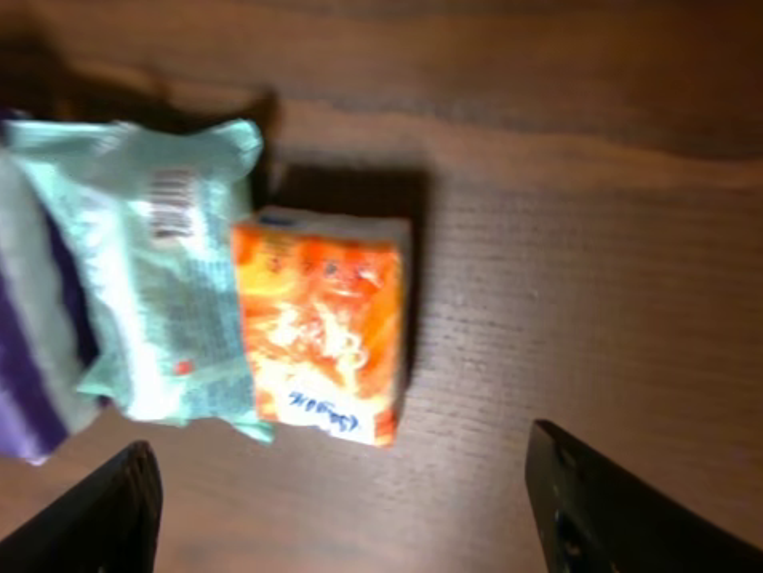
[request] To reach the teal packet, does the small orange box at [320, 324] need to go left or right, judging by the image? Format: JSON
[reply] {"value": "left"}
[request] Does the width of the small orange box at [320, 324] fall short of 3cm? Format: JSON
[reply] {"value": false}
